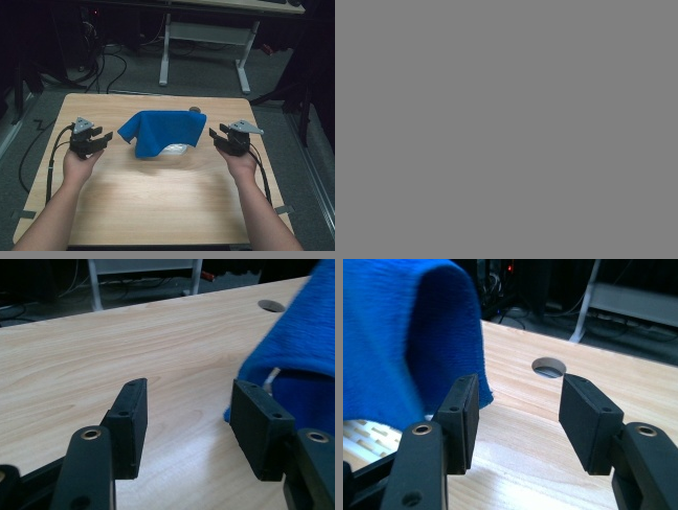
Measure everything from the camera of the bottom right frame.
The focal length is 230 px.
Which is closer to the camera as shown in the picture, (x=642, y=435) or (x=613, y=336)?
(x=642, y=435)

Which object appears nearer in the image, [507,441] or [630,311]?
[507,441]

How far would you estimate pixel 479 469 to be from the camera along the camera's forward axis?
0.21 m

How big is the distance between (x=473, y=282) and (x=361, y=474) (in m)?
1.54

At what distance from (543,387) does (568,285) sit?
67.30 inches

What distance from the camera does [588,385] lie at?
0.318 ft

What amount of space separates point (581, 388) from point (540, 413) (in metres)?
0.18

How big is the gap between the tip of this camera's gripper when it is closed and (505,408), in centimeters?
16.1

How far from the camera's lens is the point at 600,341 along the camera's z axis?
1.62 m

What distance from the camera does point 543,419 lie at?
0.26 m

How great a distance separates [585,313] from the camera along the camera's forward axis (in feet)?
4.83

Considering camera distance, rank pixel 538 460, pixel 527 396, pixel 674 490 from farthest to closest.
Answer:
1. pixel 527 396
2. pixel 538 460
3. pixel 674 490

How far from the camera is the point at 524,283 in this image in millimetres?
1796

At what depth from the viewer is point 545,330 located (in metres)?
1.71

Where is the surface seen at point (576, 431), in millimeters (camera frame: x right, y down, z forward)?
(27, 19, 93)

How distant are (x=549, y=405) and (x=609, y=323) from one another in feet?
5.85

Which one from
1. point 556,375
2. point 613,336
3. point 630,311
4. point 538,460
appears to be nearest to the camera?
point 538,460

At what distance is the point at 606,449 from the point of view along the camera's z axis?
0.264 feet

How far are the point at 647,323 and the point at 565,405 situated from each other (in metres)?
1.96

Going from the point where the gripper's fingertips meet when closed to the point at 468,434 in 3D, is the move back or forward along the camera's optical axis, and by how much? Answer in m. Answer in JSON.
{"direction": "back", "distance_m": 0.034}

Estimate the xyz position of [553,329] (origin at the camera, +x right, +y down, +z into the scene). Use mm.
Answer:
(324, -411, 1716)

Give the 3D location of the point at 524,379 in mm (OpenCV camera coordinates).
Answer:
(19, -6, 311)

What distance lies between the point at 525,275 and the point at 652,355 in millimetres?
1059

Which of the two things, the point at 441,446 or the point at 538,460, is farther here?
the point at 538,460

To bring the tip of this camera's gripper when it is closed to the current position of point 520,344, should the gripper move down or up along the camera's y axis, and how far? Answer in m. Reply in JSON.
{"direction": "up", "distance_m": 0.073}

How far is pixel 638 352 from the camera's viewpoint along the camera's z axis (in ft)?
5.03

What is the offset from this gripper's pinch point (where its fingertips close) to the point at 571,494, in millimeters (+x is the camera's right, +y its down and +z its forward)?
(49, 90, 87)
